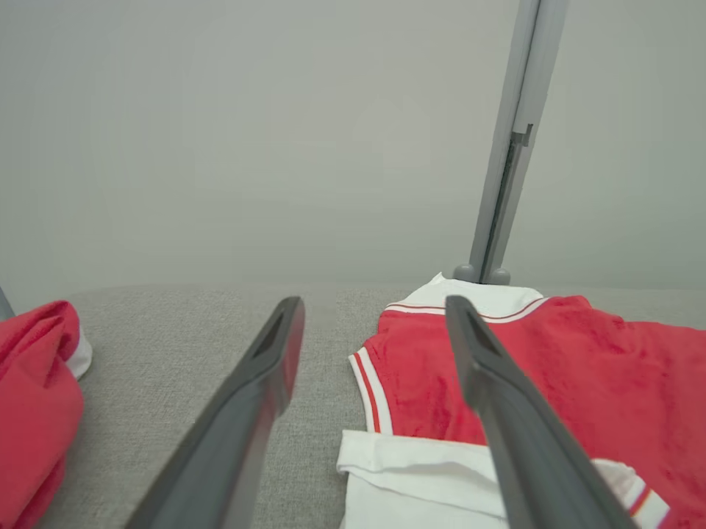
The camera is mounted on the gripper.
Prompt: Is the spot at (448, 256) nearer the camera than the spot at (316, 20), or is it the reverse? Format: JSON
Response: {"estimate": "spot at (316, 20)"}

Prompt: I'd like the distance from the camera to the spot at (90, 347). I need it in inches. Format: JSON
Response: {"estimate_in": 11.5}

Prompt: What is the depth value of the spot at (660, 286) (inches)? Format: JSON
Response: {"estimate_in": 26.9}

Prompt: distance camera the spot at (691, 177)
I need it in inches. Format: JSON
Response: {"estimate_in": 22.9}

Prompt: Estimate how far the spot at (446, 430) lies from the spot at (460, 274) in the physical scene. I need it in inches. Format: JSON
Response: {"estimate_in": 21.2}

